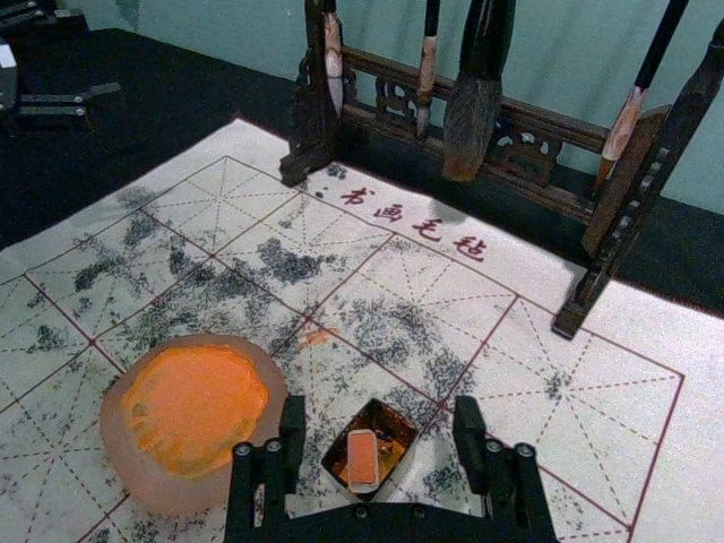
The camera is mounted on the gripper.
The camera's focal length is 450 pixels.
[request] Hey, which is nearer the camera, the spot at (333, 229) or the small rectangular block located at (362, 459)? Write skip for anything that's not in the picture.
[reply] The small rectangular block located at (362, 459) is closer.
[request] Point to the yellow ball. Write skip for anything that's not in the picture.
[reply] skip
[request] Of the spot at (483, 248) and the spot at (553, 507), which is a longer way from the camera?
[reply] The spot at (483, 248) is more distant.
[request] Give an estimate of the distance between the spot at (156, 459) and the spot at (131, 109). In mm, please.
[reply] The distance is about 433 mm.
